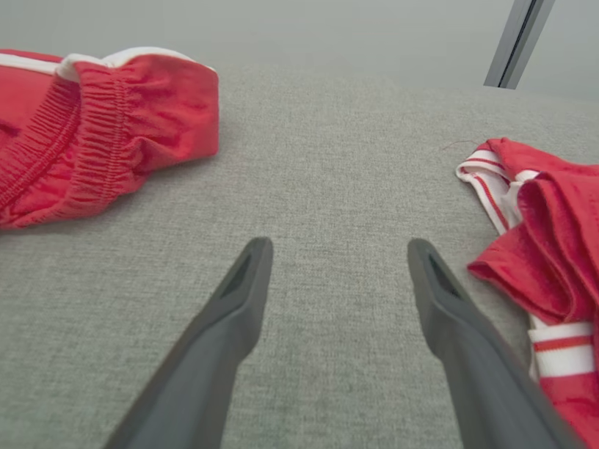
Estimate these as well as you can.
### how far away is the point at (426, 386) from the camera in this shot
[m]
0.13 meters.

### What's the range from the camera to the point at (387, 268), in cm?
16 centimeters.

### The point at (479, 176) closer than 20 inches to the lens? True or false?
True.

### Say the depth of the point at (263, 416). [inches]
5 inches.

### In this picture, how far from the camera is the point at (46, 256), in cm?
17 centimeters.

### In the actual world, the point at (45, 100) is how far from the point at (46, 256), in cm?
8 centimeters.

